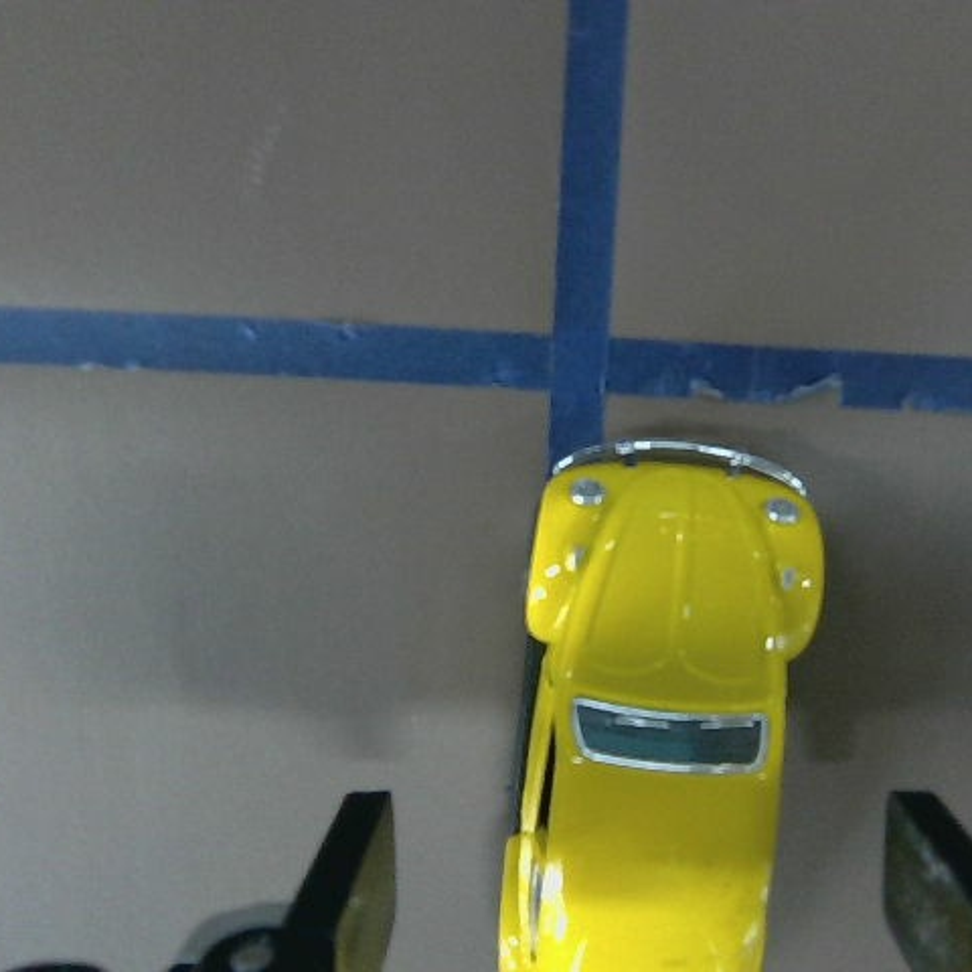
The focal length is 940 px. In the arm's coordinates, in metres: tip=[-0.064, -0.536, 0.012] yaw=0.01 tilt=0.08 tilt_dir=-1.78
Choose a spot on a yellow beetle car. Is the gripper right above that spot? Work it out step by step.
Yellow beetle car: pixel (669, 669)
Where the gripper would land: (634, 825)
Gap right in the image ≈ 0.003 m
Gap up in the image ≈ 0.036 m
Image right, in the arm's axes = (cos(yaw), sin(yaw)) = (cos(0.01), sin(0.01)) = (1.000, 0.010)
Image up, in the arm's axes = (-sin(yaw), cos(yaw)) = (-0.010, 1.000)
Move = gap right × image right + gap up × image up = 0.003 × (1.000, 0.010) + 0.036 × (-0.010, 1.000) = (0.003, 0.036) m
Goal = tip + move = (-0.064, -0.536) + (0.003, 0.036) = (-0.061, -0.500) m
Distance to move = √(0.003² + 0.036²) = 0.036 m
Lined up (within 0.02 m)? 0.036 ≥ 0.02, so no
